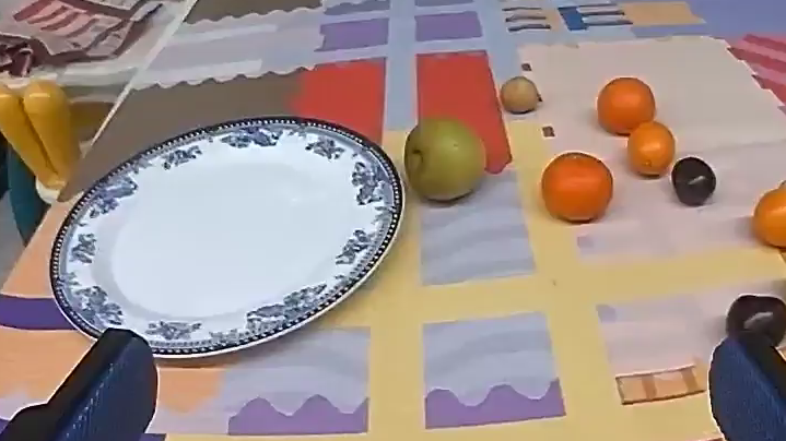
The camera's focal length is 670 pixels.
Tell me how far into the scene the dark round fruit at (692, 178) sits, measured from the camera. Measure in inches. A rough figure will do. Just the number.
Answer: 14
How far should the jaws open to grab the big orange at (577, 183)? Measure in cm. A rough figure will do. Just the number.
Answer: 4
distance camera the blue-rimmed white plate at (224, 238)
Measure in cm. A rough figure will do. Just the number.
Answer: 38
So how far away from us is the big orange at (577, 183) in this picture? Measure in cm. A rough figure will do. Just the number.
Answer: 36
